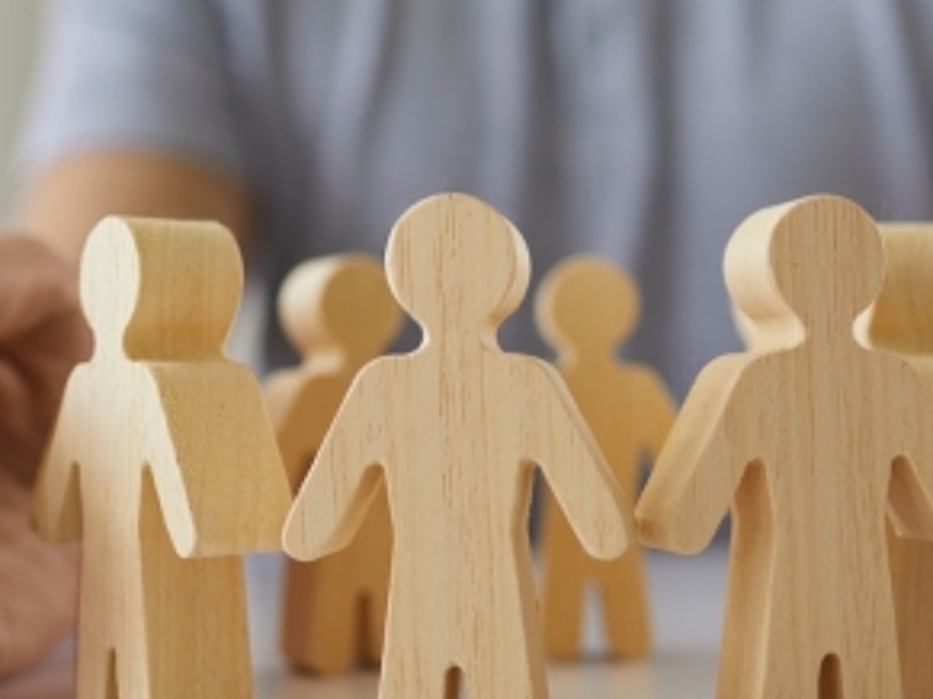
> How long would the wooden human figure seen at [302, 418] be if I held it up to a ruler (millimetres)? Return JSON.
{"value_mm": 90}
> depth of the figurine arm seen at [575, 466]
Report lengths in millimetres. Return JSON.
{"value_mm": 494}
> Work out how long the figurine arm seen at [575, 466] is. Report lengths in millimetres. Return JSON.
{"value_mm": 38}
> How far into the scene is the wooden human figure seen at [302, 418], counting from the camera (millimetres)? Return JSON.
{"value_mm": 599}
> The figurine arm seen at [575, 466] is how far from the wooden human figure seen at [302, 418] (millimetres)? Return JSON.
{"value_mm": 120}
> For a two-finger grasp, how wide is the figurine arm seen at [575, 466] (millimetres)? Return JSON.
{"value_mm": 11}
